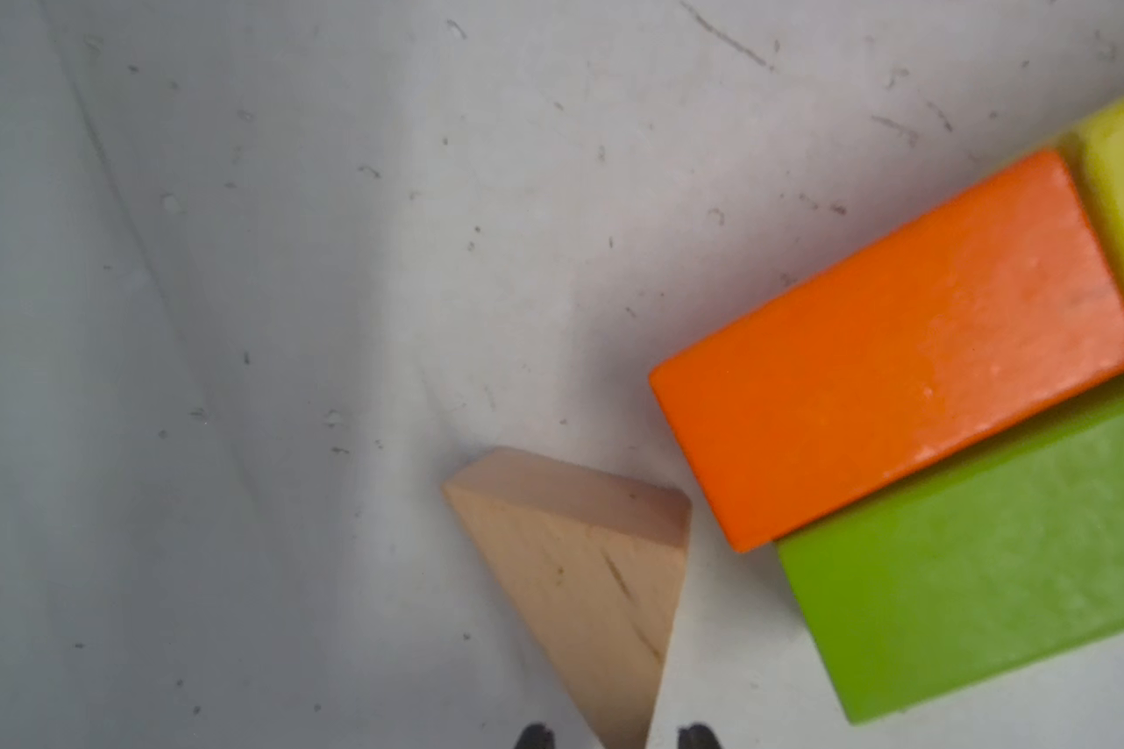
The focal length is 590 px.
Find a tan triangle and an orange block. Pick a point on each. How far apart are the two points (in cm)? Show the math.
Tan triangle: at (580, 536), depth ~ 9.2 cm
Orange block: at (966, 320), depth ~ 7.9 cm
Offset in the image plane ~ 6.0 cm
Depth offset = 9.2 - 7.9 = 1.3 cm
Distance = sqrt(offset in the image plane**2 + depth offset**2) = sqrt(6.0**2 + 1.3**2) = 6.1 cm
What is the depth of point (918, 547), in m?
0.08
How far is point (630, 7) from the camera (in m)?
0.11
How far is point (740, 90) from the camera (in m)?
0.11
